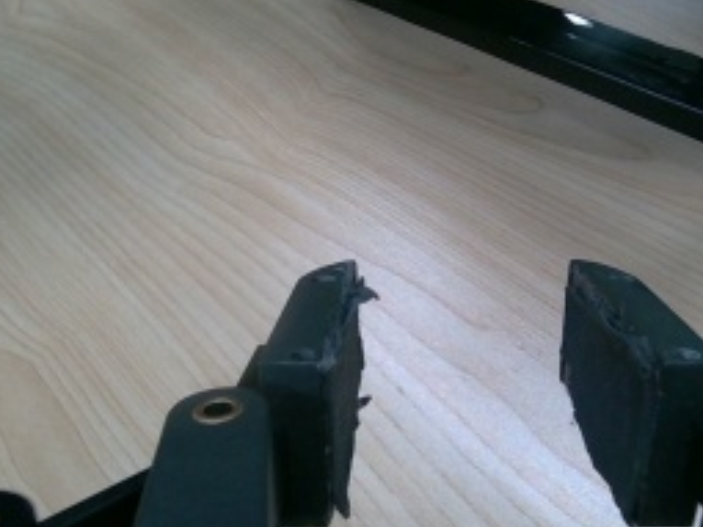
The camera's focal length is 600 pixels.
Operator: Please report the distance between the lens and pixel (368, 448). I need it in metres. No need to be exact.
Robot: 0.18 m
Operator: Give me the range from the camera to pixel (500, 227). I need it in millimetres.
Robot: 217 mm
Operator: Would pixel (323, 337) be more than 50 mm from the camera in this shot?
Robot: Yep
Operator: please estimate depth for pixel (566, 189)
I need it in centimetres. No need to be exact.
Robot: 22 cm
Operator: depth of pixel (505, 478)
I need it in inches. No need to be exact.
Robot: 7 in
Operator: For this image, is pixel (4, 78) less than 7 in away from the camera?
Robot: Nope
